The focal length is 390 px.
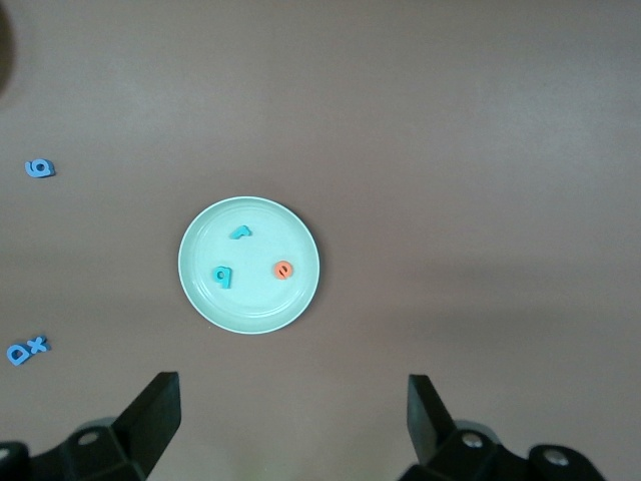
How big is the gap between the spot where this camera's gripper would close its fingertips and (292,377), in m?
0.468

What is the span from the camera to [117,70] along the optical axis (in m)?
0.520

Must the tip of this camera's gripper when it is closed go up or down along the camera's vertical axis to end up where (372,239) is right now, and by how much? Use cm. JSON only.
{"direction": "up", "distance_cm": 6.3}

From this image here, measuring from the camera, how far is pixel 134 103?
1.733 feet

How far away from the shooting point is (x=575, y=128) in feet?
1.742

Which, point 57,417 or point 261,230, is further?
point 57,417

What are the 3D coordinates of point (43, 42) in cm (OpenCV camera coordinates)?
(-37.4, -26.7, 51.5)

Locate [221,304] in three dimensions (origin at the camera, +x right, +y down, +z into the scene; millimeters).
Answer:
(-149, 92, 572)

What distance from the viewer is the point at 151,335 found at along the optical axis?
593 mm

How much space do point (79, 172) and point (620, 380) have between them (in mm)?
871

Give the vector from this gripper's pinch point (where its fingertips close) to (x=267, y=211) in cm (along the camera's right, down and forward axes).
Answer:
(-6.7, -10.2, 38.4)

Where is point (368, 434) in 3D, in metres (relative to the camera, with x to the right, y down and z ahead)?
(0.073, 0.311, 0.623)

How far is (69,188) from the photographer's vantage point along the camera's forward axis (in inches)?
21.70

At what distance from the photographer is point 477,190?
21.58 inches

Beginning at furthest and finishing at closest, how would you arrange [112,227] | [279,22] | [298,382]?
[298,382], [112,227], [279,22]

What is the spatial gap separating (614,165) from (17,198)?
0.853m

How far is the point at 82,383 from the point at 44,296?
15.0 centimetres

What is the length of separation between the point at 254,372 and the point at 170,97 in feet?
1.379

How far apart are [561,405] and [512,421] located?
81 millimetres

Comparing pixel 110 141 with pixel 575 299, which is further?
pixel 575 299

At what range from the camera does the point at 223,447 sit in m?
0.630

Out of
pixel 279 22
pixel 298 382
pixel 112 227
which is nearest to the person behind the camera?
pixel 279 22

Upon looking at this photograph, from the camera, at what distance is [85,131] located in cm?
53.6

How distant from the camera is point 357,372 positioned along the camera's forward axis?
60.2 cm

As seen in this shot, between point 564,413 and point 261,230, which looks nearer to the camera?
point 261,230

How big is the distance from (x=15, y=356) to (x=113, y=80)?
0.448 m

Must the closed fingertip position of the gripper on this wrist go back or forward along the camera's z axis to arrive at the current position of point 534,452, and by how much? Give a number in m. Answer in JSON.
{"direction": "back", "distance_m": 0.065}
